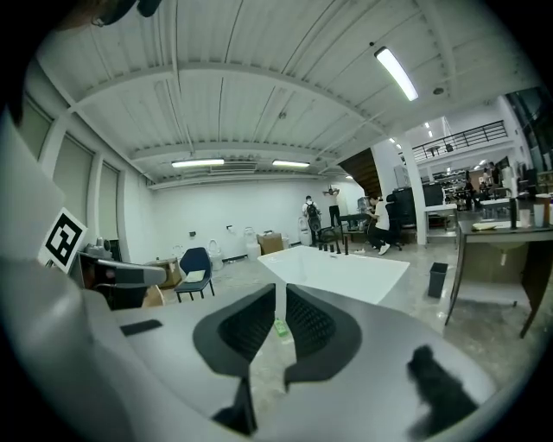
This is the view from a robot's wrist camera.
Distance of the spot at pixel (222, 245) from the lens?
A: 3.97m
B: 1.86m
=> A: 3.97m
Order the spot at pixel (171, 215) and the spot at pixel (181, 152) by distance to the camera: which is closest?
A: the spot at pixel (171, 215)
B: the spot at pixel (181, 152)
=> B: the spot at pixel (181, 152)
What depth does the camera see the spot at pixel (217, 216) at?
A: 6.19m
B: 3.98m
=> B: 3.98m
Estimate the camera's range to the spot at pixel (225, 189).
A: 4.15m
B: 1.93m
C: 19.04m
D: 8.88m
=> A: 4.15m
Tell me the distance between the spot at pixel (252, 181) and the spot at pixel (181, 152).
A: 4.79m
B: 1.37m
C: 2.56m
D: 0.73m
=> C: 2.56m
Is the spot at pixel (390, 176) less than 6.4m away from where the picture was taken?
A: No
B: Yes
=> B: Yes
